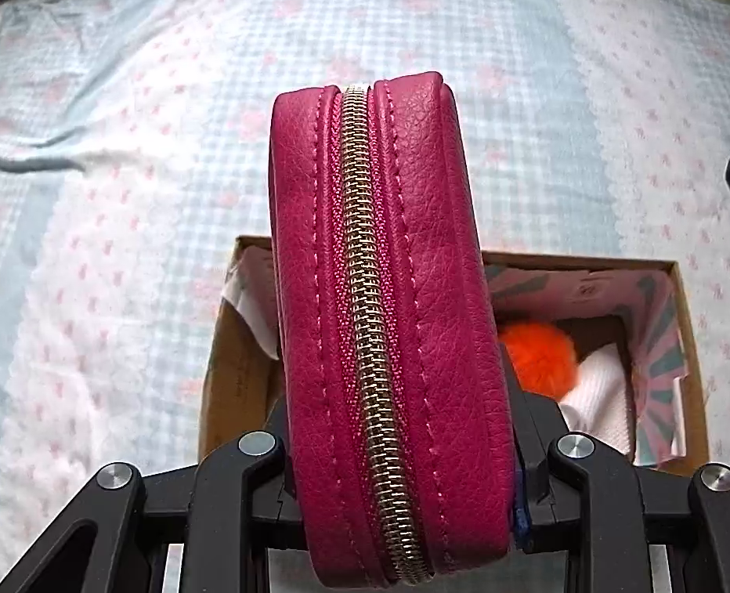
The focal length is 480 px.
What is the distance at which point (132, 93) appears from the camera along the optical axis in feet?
1.720

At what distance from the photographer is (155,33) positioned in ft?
1.854

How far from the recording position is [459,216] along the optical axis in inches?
3.02

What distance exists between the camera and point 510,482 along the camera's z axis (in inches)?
2.86

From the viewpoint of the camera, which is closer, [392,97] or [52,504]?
[392,97]

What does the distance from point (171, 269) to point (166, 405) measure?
129mm

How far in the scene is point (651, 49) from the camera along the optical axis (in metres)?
0.487

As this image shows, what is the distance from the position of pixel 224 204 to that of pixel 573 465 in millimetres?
434

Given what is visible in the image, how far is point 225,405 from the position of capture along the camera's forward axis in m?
0.301

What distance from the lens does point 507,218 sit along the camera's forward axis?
427 millimetres

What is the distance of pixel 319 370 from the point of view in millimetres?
75

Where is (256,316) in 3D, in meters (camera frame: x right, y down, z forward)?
(-0.079, 0.015, 0.346)

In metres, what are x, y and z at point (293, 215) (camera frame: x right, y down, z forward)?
(-0.012, -0.014, 0.081)

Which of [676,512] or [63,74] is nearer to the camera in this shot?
[676,512]

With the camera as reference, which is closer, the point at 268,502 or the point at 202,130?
the point at 268,502

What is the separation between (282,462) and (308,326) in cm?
2.6

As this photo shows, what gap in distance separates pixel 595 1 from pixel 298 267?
684 mm
